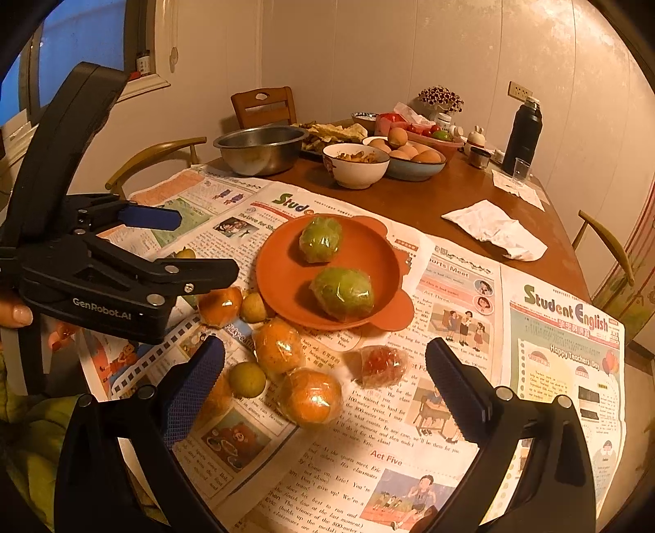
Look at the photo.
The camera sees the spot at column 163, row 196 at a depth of thirty-nine centimetres.
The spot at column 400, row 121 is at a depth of sixty-one centimetres.
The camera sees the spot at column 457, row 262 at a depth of twenty-eight centimetres.
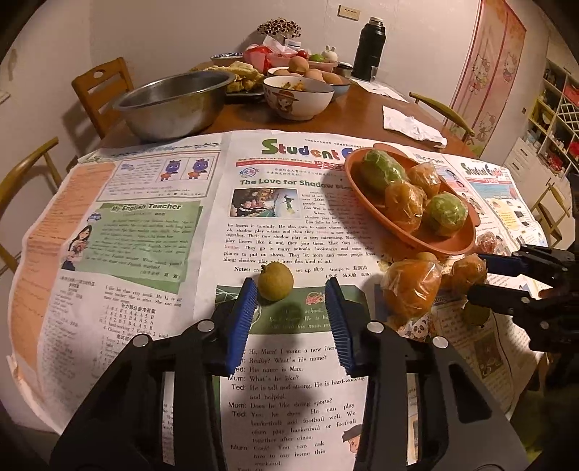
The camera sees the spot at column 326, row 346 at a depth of twelve centimetres.
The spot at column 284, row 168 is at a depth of twenty-two centimetres.
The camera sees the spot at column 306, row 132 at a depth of thirty centimetres.
